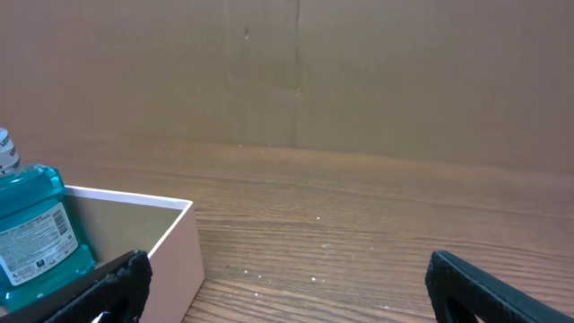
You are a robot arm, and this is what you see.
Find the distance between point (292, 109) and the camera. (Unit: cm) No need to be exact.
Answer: 60cm or so.
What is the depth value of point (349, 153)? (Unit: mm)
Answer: Around 613mm.
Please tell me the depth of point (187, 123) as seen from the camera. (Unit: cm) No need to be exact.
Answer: Somewhere near 66cm.
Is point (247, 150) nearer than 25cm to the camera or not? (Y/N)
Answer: N.
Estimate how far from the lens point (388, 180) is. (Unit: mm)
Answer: Roughly 512mm from the viewpoint.
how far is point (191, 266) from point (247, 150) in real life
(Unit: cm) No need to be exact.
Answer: Approximately 37cm.
